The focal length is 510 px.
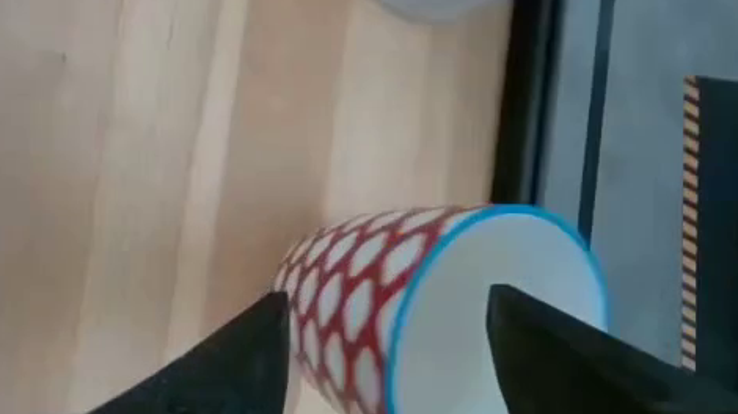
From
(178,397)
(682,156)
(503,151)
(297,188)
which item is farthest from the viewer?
(682,156)

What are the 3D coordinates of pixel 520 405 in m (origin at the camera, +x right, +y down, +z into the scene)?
(0.026, 0.035, 0.090)

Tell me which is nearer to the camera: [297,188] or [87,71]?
[87,71]

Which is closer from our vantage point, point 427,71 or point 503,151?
point 427,71

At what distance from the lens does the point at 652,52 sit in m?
1.827

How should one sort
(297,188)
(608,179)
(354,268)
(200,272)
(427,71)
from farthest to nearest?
(608,179) > (427,71) > (297,188) > (200,272) > (354,268)

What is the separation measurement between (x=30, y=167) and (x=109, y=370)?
78mm

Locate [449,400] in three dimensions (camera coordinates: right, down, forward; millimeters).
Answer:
(22, 53, 140)

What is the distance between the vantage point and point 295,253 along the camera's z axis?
7.90 inches

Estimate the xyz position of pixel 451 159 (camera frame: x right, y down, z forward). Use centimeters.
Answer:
(4.1, -2.4, 26.6)

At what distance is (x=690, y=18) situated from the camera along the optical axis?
6.407 feet

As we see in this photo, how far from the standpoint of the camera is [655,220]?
6.061 ft

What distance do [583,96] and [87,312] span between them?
168.7 centimetres

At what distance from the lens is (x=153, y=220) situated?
0.617ft

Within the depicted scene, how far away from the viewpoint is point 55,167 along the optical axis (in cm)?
17.0

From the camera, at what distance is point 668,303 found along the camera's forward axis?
189.4 cm

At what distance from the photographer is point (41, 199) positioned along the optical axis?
0.168 metres

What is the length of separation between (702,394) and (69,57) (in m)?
0.196

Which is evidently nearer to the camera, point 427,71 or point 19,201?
point 19,201

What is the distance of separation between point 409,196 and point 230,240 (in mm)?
91

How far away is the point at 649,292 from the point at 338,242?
6.375 feet

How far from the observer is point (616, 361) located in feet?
0.238

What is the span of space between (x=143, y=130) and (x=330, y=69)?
3.36 inches
